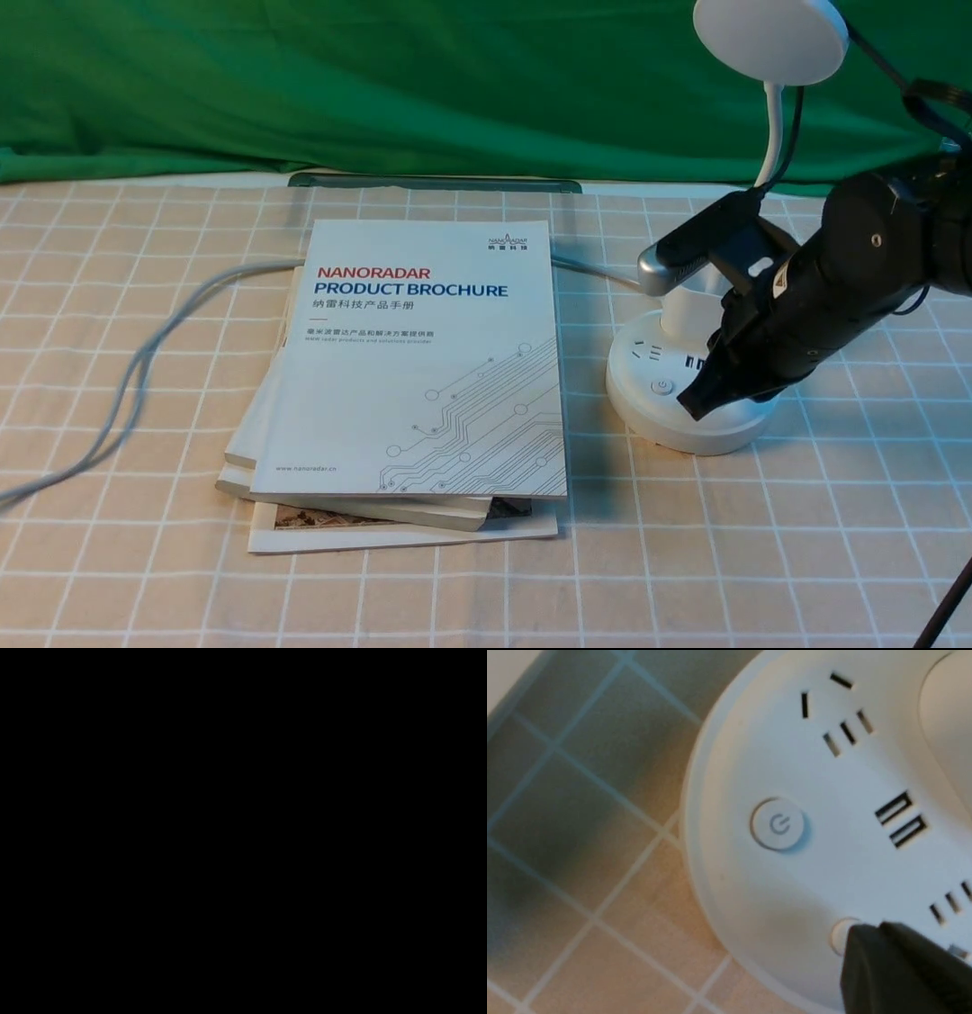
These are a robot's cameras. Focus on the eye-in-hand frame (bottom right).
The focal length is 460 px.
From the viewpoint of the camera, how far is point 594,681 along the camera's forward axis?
6.08 inches

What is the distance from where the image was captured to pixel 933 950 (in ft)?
0.324

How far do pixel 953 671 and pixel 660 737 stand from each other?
0.091 meters

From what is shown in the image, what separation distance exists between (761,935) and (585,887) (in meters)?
0.063

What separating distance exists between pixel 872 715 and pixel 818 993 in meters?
0.085

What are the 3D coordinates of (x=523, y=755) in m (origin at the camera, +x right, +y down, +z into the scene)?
(-0.069, -0.026, 0.152)

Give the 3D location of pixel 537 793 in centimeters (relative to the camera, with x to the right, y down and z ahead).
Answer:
(-6.4, -1.3, 15.3)

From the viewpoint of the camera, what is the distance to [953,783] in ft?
0.456

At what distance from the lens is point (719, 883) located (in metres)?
0.135

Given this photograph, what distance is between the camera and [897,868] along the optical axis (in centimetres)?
14.0

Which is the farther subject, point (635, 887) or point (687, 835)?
point (635, 887)

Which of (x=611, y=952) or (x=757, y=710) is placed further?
(x=611, y=952)

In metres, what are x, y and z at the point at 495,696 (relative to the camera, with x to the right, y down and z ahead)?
(-0.058, -0.034, 0.113)

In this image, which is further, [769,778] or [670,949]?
[670,949]

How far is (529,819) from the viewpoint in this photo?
152mm

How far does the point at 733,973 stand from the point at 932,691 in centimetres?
11.1

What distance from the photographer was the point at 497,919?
0.152 meters

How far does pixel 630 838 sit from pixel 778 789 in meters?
0.056

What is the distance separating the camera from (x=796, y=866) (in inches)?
5.35

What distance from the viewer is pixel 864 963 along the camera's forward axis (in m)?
0.094

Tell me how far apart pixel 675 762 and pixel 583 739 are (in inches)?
1.26
